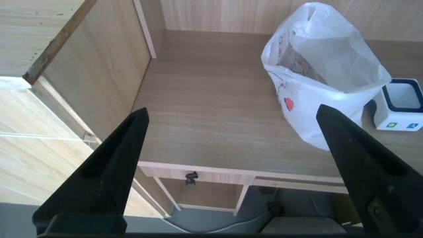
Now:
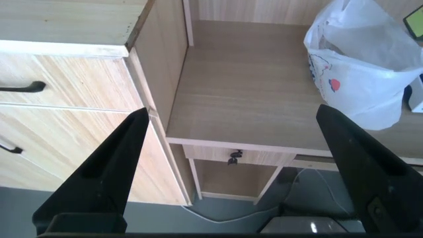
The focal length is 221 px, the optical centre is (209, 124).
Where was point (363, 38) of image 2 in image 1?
[329, 50]
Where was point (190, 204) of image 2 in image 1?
[167, 216]
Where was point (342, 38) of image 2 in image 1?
[309, 49]
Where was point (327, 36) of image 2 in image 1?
[296, 47]
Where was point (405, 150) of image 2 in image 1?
hidden
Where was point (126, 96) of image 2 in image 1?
[52, 123]
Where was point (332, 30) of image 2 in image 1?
[300, 40]
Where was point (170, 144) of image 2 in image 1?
hidden
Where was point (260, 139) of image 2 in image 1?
[214, 160]
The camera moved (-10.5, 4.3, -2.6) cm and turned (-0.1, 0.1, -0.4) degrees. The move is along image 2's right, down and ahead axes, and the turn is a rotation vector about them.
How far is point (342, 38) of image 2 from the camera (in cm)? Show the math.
In image 1: (309, 49)
Lens distortion: small
Without the rotation = (309, 49) rotated by (0.1, -0.1, 0.4) degrees = (309, 49)
Disparity in x = 309 − 342 = -33 px
Pixels from centre = 309 − 209 = 100 px
Depth = (focal length × move right − pixels from centre × move ahead) ÷ disparity = (221 × (-10.5) − 100 × (-2.6)) ÷ (-33) = (-2320.5 − (-260)) ÷ (-33) = -2060.5 ÷ (-33) = 62.4 cm
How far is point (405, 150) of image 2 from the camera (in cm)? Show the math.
In image 1: hidden, so can't triangulate
Depth ≈ 47.8 cm
